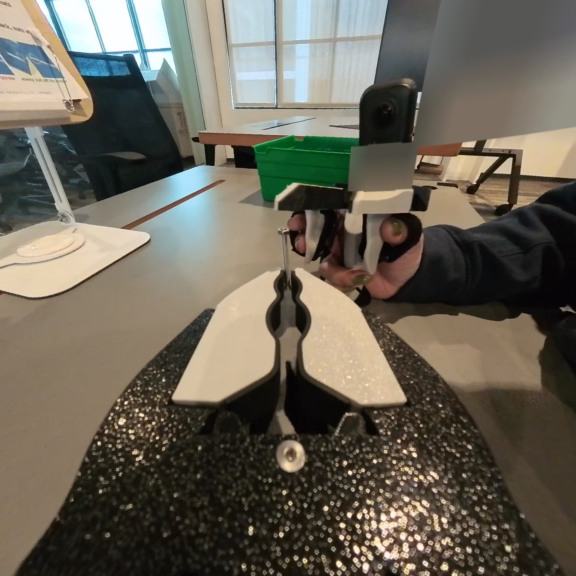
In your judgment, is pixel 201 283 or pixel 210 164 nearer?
pixel 201 283

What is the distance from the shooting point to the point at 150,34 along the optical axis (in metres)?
3.48

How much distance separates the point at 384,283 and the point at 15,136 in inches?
138.85

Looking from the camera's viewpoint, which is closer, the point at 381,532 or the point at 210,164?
the point at 381,532

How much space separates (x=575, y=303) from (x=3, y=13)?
2.293ft

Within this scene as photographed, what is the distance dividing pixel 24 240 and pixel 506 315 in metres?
0.63

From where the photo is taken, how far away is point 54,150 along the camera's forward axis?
2699 millimetres

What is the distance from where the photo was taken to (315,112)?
3512 millimetres

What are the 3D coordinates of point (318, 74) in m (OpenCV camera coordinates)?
(0.419, -2.911, 3.291)

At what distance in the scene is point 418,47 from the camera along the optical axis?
6.264ft

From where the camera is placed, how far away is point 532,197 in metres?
2.59

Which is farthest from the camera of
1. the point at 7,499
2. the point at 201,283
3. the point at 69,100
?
the point at 69,100

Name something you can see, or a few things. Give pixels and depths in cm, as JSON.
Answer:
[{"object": "grey table", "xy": [156, 281], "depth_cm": 28.8}, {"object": "thin silver screw", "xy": [284, 254], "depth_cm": 13.7}, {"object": "green bin", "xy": [298, 168], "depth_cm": 45.3}, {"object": "sign", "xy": [48, 242], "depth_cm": 34.3}]

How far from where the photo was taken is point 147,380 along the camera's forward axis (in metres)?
0.07

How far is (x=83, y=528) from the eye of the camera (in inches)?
1.67

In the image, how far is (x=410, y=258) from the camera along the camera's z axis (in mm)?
220

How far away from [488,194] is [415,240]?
11.211ft

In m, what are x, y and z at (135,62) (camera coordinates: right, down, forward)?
(-0.678, -1.002, 1.076)
